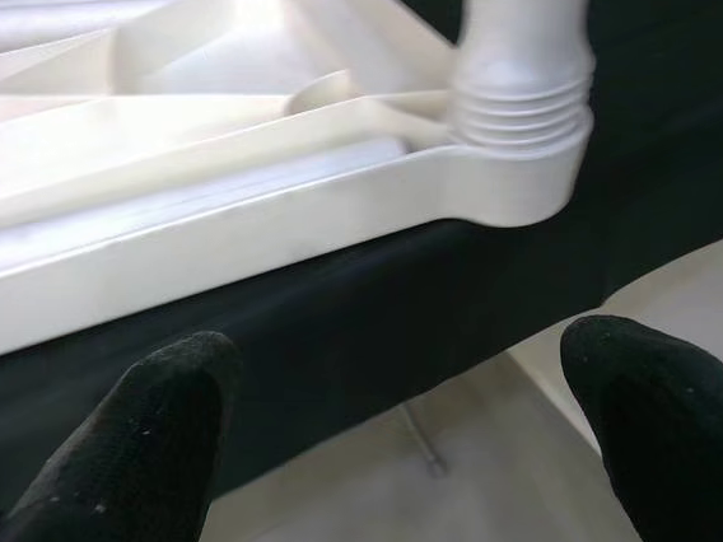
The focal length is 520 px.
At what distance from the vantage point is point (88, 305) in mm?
173

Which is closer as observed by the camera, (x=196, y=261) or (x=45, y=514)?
(x=45, y=514)

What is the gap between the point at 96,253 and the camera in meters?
0.162

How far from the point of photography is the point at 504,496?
811 millimetres

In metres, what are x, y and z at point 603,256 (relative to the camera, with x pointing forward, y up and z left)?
(0.237, 0.007, -0.112)

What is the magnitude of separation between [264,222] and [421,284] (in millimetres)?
63

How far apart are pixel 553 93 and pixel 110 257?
6.08 inches

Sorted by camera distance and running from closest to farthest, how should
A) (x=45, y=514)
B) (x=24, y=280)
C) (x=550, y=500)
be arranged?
(x=45, y=514) → (x=24, y=280) → (x=550, y=500)

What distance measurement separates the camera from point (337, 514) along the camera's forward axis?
2.698 feet

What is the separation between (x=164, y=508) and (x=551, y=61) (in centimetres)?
16.6

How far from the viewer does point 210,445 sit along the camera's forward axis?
0.081 meters

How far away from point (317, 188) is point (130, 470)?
124mm

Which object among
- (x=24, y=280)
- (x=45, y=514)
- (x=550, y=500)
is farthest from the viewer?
(x=550, y=500)

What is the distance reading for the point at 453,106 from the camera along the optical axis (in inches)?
6.99

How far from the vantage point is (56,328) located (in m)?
0.174

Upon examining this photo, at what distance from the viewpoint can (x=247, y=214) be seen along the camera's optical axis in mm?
171

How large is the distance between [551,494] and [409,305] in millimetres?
748

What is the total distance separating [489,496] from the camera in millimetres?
814

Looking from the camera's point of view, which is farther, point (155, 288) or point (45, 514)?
point (155, 288)

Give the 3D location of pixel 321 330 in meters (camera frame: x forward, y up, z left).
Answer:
(0.191, -0.022, 0.014)

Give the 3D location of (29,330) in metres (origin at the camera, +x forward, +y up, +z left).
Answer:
(0.171, -0.019, 0.109)

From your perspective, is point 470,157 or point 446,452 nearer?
point 470,157

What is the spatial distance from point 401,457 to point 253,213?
2.523ft
